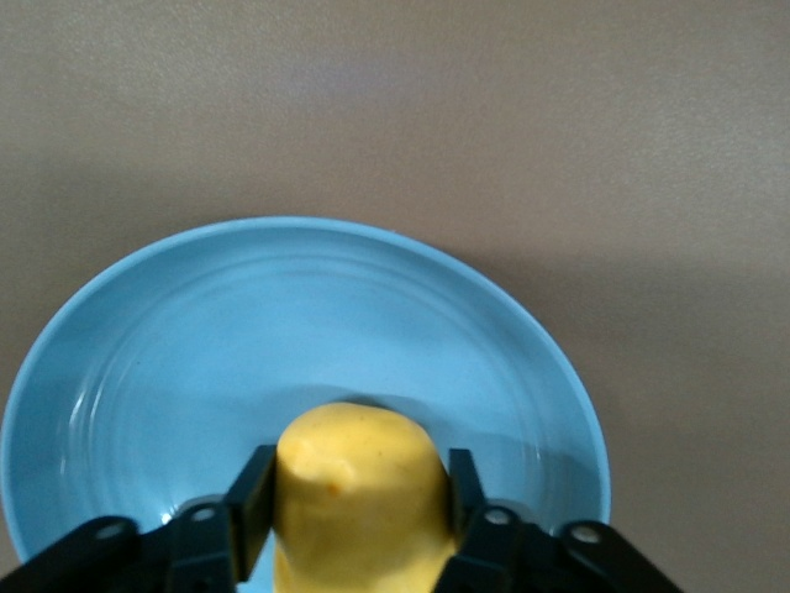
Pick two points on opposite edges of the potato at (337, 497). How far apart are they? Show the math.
Physical size ≈ 5.1 cm
Edge pixels: (275, 497), (446, 497)
Apparent size = 446 - 275 = 171 px
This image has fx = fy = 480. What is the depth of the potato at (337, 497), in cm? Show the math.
Distance from the camera = focal length · physical size / apparent size = 480 · 5.1 / 171 = 14.3 cm
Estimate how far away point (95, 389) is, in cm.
16.0
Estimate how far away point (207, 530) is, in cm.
10.9
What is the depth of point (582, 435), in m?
0.155
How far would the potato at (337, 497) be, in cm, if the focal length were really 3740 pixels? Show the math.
Distance from the camera = focal length · physical size / apparent size = 3740 · 5.1 / 171 = 111.5 cm
